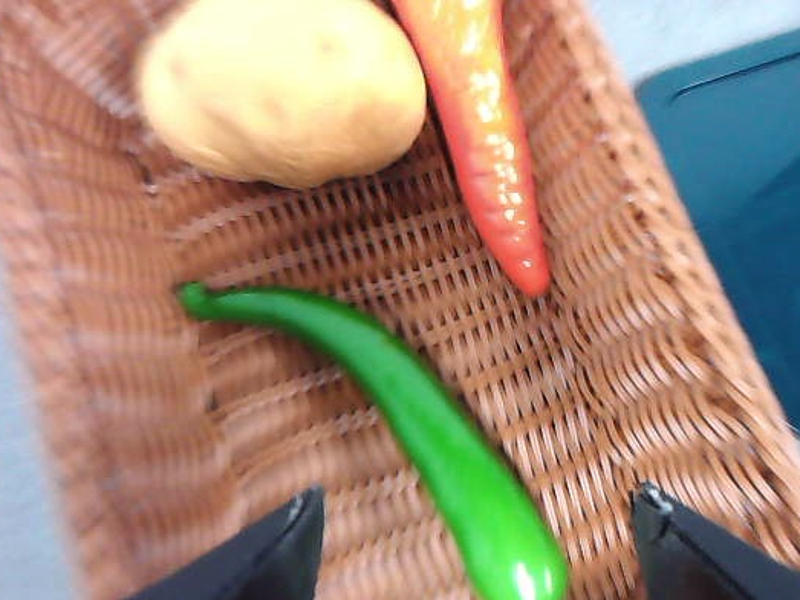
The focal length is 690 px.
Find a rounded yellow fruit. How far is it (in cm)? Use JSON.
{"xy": [279, 91], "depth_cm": 21.7}
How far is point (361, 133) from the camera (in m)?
0.233
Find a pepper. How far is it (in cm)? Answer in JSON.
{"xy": [439, 435], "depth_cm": 22.1}
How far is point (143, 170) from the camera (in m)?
0.259
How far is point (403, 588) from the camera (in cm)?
23.6
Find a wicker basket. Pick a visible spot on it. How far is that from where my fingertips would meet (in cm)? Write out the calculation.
Where the fingertips would meet: pixel (480, 508), depth ≈ 13.3 cm
Wicker basket: pixel (640, 383), depth ≈ 23.7 cm
Forward = object depth - fingertip depth = 23.7 - 13.3 = 10.4 cm
Right of the fingertips ≈ 5.4 cm
Down from the fingertips ≈ -2.2 cm
Total distance = √(forward² + right² + down²) = √(10.4² + 5.4² + (-2.2)²) = 11.9 cm
